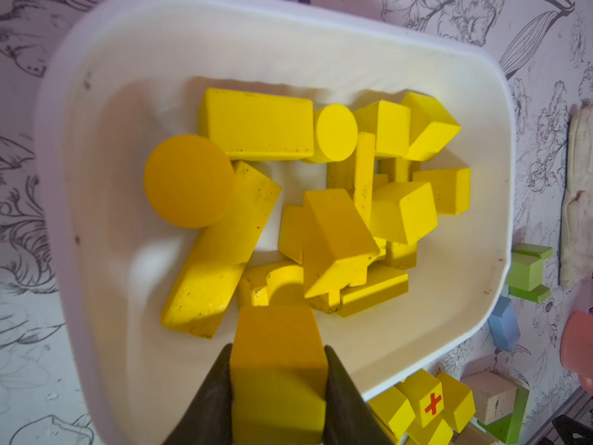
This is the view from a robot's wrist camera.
Turning the photo upside down by flipping it top to bottom, on which side would the yellow cube at [436, 127] appear, left or right? right
Is a small leftward camera yaw a good way to centre the red cross? no
If the robot exchanged the positions of the yellow block at [215, 263] and the red cross, would the red cross appear on the right or left of the yellow block at [215, 263]? left
With fake shallow focus locked on the nearest part of the scene, which of the blue block at [502, 319] or the yellow cube at [436, 127] would look crisper? the yellow cube
Which side of the yellow cube at [436, 127] is its far side from the gripper, right or left, as the camera sees it? right
If this photo were flipped upside down, would the yellow cube at [436, 127] appear below the red cross? yes
